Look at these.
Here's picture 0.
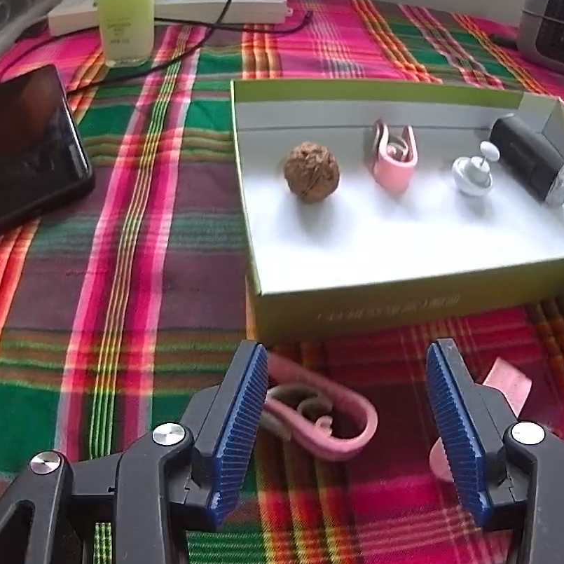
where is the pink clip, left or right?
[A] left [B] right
B
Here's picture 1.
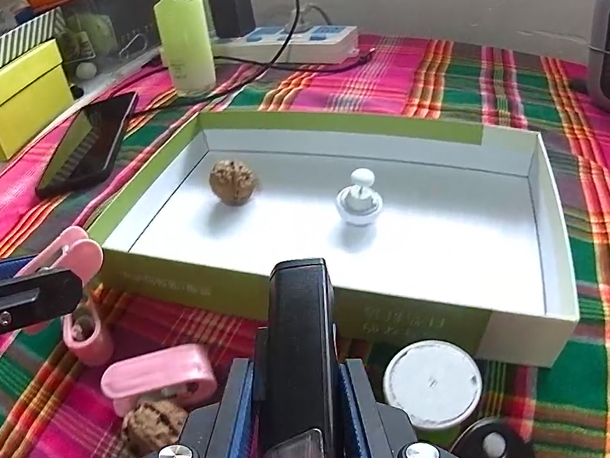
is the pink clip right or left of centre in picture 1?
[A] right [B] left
B
